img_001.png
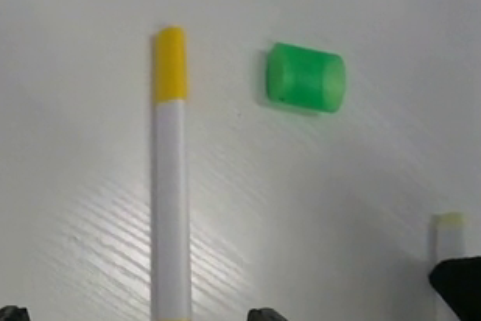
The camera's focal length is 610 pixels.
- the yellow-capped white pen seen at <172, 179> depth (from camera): 24.0 cm
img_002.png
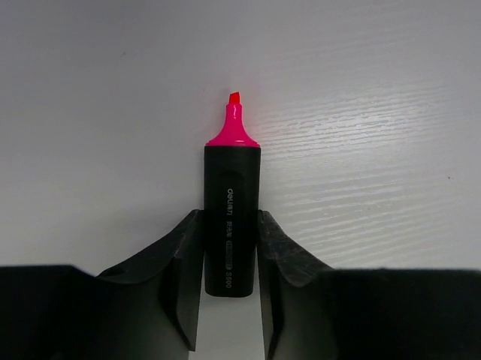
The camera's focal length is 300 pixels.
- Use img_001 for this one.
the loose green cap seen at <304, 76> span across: 3.6 cm
